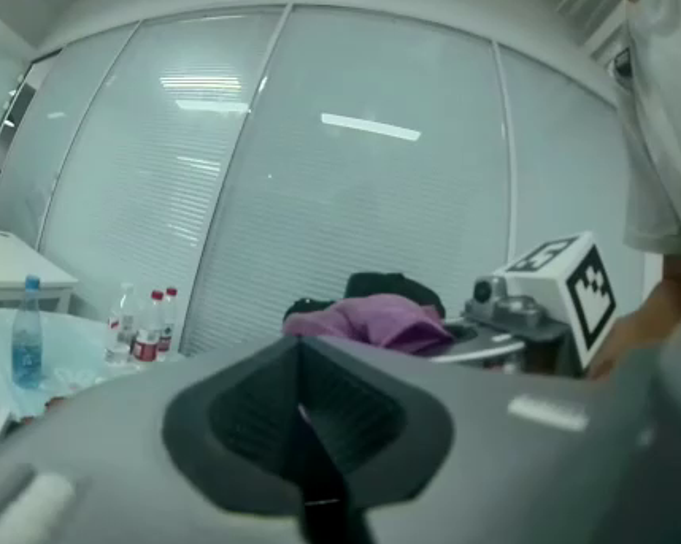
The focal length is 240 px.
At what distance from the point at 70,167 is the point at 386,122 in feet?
5.528

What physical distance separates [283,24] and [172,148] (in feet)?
2.848

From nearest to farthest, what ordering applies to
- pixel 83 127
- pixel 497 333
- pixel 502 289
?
pixel 497 333 → pixel 502 289 → pixel 83 127

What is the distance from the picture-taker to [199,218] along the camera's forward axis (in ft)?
2.593

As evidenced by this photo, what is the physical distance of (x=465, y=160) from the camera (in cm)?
87.0

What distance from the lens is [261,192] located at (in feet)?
2.663

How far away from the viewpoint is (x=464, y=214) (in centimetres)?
87.4

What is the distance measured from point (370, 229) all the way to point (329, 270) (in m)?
0.205

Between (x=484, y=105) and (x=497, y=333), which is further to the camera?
(x=484, y=105)

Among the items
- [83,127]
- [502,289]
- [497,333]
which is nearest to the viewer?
[497,333]

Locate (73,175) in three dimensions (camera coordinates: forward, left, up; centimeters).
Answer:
(71.6, 141.7, 45.4)

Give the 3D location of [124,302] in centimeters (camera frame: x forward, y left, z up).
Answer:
(47.3, 54.5, -10.8)

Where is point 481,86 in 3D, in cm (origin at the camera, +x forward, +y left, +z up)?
(87.2, -71.7, 81.2)

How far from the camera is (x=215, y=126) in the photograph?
30.86 inches

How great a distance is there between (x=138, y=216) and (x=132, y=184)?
0.170 metres

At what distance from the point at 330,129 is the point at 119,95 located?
124.5cm

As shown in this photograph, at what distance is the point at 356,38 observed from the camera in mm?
821

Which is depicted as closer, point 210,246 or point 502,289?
point 502,289

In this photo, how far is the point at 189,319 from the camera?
31.55 inches

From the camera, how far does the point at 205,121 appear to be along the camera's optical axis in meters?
0.780

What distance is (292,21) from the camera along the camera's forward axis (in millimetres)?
791

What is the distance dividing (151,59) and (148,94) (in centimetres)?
30.4
